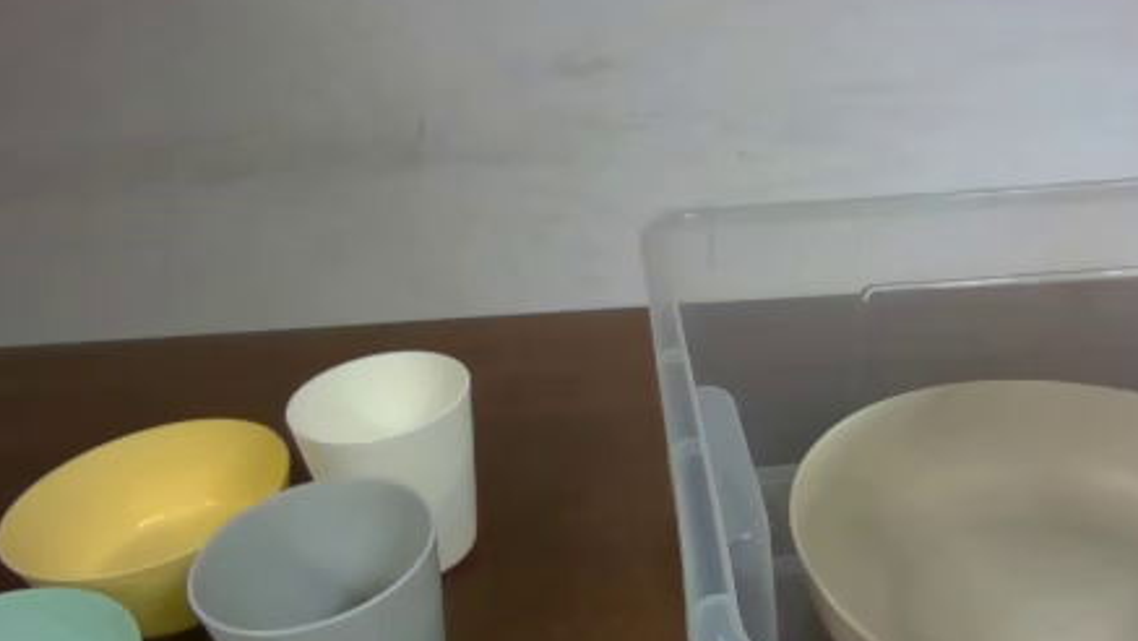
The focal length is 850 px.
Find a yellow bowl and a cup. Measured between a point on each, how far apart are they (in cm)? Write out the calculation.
Yellow bowl: at (105, 530), depth ~ 39.7 cm
Cup: at (381, 413), depth ~ 37.8 cm
Gap in the image plane ~ 14.8 cm
Depth gap = 39.7 - 37.8 = 1.9 cm
Distance = sqrt(gap in the image plane**2 + depth gap**2) = sqrt(14.8**2 + 1.9**2) = 14.9 cm
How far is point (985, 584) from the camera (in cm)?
32.5
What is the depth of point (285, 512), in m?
0.29
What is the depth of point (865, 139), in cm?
57.1
